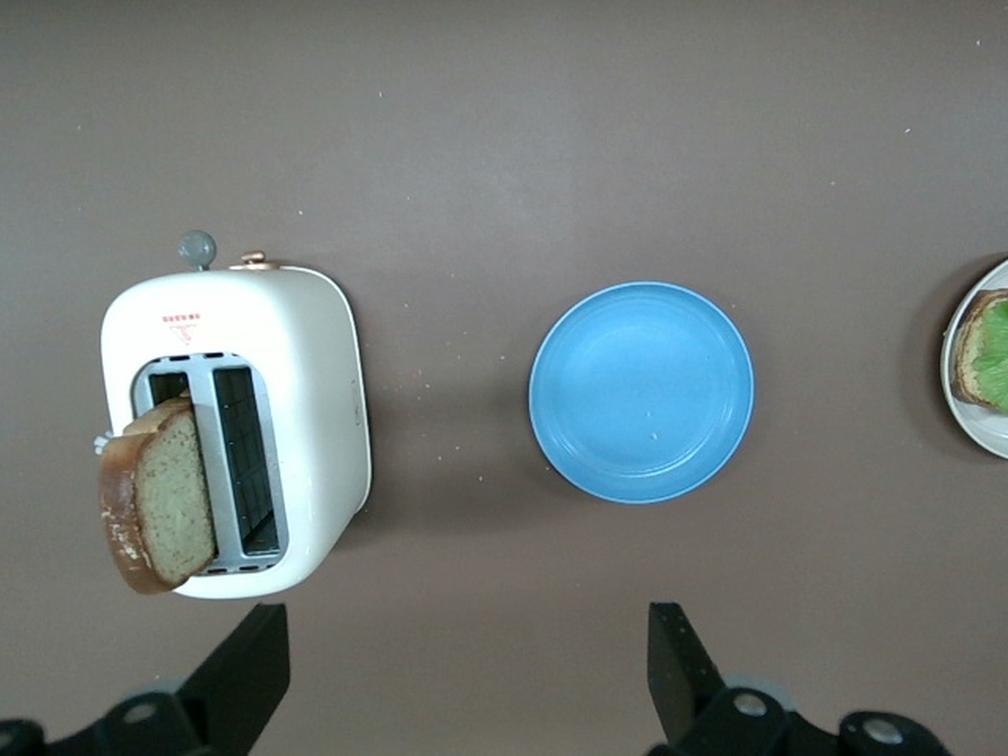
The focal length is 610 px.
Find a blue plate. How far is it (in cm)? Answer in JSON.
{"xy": [641, 374], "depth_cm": 55.0}
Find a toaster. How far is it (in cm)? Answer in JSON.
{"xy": [254, 337], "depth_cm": 38.6}
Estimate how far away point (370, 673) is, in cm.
60.5
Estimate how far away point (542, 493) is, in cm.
57.5
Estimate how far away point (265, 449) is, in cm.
39.8
